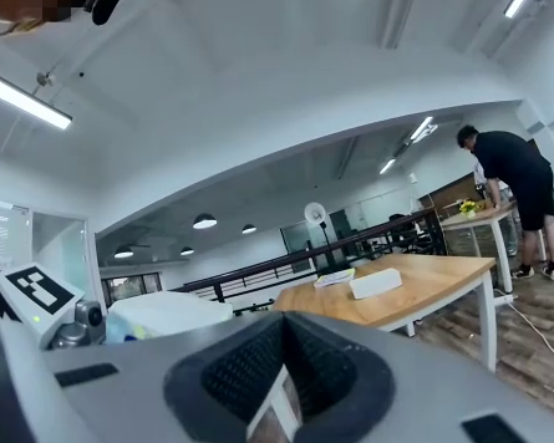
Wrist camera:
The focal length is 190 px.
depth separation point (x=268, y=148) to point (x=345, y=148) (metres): 3.13
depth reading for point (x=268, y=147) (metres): 2.05
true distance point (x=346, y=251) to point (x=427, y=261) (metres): 6.62
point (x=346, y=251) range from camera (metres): 7.07
